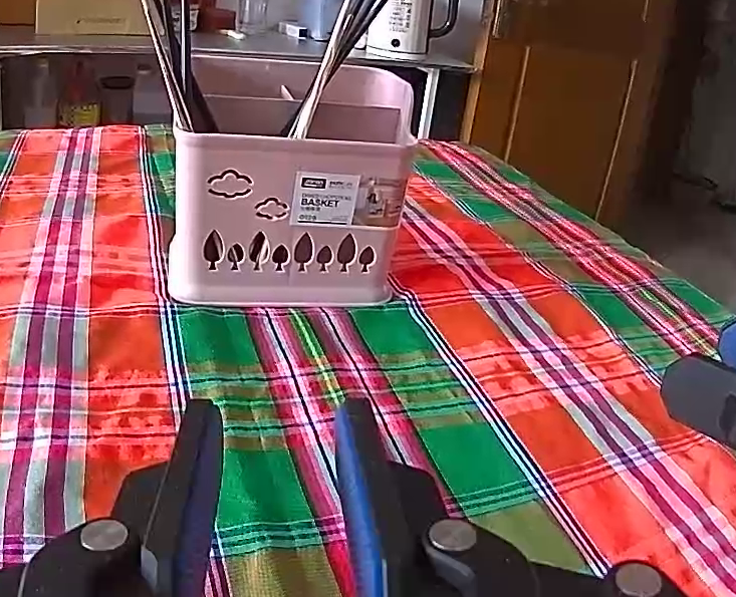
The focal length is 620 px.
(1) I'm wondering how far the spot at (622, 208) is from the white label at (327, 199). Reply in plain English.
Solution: Straight-line distance, the white label at (327, 199) to the spot at (622, 208): 1.974 m.
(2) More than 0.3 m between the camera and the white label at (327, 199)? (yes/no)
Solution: yes
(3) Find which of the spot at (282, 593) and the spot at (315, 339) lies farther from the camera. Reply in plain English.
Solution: Of the pair the spot at (282, 593) and the spot at (315, 339), the one farther out is the spot at (315, 339).
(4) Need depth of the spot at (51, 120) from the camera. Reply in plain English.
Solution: Seen from the camera, the spot at (51, 120) lies at a depth of 1.381 m.
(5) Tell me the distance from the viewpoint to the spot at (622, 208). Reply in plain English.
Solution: In this image, the depth of the spot at (622, 208) is roughly 2.080 m.
